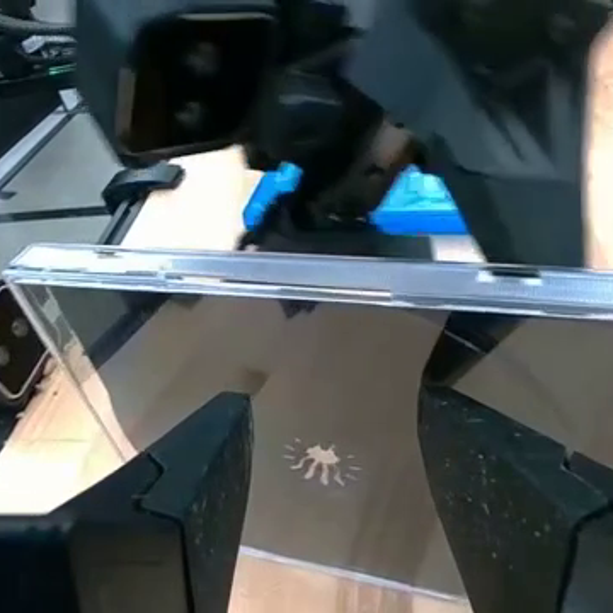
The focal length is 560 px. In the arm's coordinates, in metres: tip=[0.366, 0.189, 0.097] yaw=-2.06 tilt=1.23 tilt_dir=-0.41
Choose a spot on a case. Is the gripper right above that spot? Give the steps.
Case: pixel (596, 351)
Spot straight below the gripper: (393, 604)
Gap right in the image ≈ 0.044 m
Gap up in the image ≈ -0.005 m (measured parallel to the ground, though from here the point appears above the landing spot)
Image right, in the arm's axes = (cos(yaw), sin(yaw)) = (cos(-2.06), sin(-2.06)) = (-0.470, -0.883)
Image up, in the arm's axes = (-sin(yaw), cos(yaw)) = (0.883, -0.470)
Move = gap right × image right + gap up × image up = 0.044 × (-0.470, -0.883) + (-0.005) × (0.883, -0.470) = (-0.025, -0.037) m
Target = tip + move = (0.366, 0.189) + (-0.025, -0.037) = (0.341, 0.152) m
Length of the move = √((-0.025)² + (-0.037)²) = 0.045 m
Lined up (within 0.02 m)? 0.045 ≥ 0.02, so no
